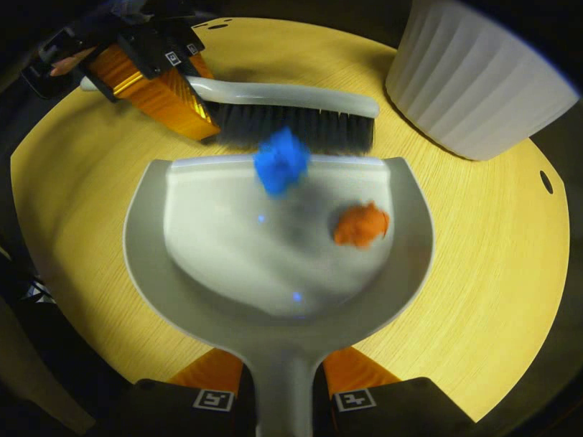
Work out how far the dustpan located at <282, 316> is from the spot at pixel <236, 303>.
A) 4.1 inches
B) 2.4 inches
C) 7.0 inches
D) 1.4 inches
D)
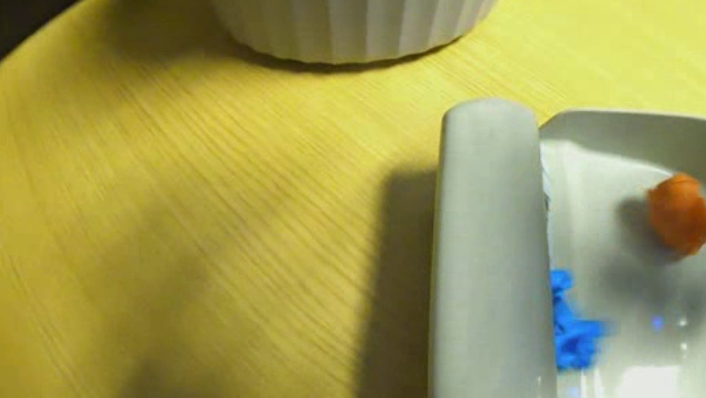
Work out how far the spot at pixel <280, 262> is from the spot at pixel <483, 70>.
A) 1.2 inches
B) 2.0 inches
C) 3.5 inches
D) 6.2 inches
D)
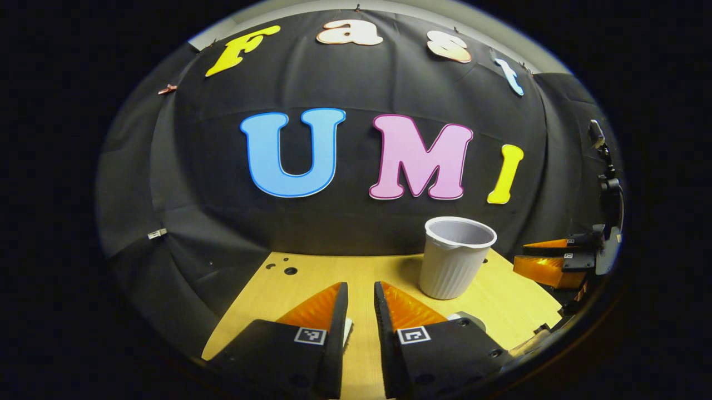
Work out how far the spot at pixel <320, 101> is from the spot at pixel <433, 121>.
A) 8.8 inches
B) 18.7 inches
A)
